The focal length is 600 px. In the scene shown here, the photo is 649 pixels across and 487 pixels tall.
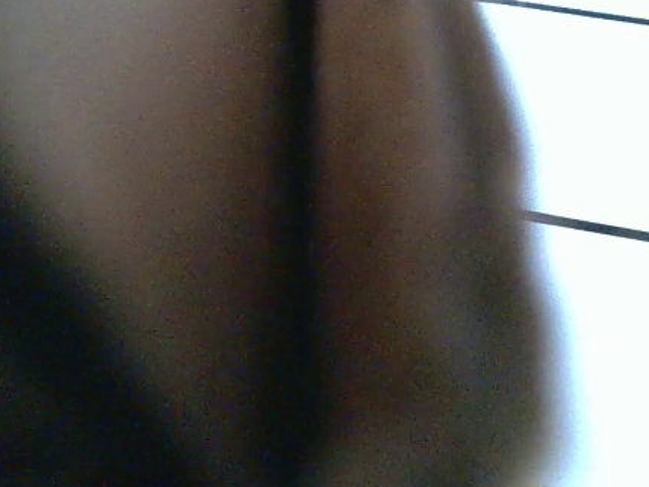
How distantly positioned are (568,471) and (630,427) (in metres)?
0.023

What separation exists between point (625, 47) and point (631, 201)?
7.1 centimetres

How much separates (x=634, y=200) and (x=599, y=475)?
3.60 inches

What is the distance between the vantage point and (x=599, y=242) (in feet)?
0.638

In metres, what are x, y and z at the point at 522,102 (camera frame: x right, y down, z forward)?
(0.073, -0.052, 0.220)

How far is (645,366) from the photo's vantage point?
176 mm

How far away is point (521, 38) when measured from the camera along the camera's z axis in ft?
0.769

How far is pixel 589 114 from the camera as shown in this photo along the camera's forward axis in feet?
0.716

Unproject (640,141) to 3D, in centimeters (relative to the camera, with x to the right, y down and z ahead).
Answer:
(11.2, -3.6, 21.3)

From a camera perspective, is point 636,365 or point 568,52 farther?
point 568,52

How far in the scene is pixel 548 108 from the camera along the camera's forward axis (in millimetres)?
219

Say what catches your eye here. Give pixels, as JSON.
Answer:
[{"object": "cardboard", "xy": [126, 171]}]

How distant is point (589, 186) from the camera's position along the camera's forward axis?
204 mm

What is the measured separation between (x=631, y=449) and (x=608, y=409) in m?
0.012

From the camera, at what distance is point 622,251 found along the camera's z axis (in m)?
0.193

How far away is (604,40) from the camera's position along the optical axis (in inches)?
9.26
